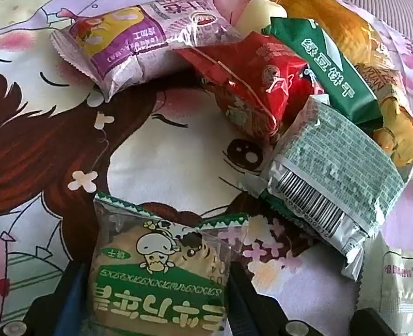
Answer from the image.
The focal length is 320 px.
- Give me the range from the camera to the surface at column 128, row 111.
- 0.162 m
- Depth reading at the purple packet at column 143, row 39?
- 0.148 m
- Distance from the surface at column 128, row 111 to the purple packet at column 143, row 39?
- 0.039 m
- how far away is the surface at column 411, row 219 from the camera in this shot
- 0.167 m
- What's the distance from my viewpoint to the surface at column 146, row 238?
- 0.108 m
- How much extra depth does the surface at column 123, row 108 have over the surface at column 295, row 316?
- 0.039 m
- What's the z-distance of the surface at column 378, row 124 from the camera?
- 0.160 m
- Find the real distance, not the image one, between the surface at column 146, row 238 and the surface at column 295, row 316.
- 0.074 m
